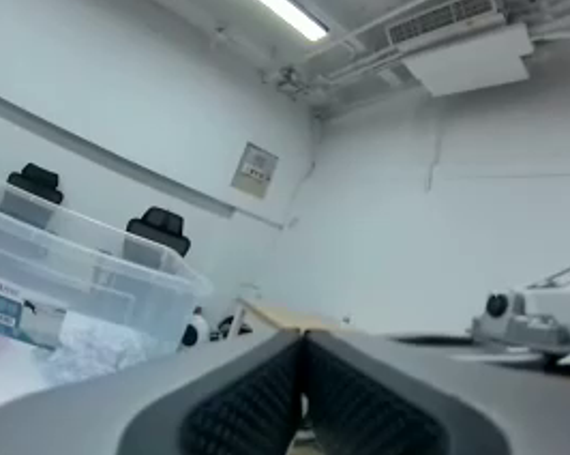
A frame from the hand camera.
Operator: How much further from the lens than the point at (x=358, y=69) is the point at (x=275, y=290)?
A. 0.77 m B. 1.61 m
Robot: A
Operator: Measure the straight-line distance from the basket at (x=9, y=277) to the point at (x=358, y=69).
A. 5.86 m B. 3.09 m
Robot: B
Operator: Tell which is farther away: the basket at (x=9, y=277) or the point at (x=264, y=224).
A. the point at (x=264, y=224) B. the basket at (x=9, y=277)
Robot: A
